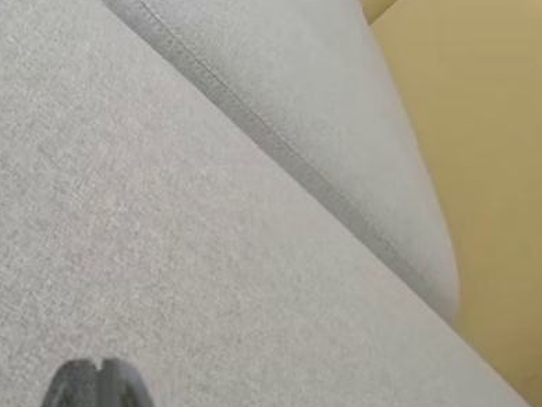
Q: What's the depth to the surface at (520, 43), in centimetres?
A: 122.6
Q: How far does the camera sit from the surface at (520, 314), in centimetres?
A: 82.7
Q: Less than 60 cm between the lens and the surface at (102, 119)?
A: yep
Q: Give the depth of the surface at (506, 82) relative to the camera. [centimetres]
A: 117.4
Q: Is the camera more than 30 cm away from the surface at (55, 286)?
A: nope
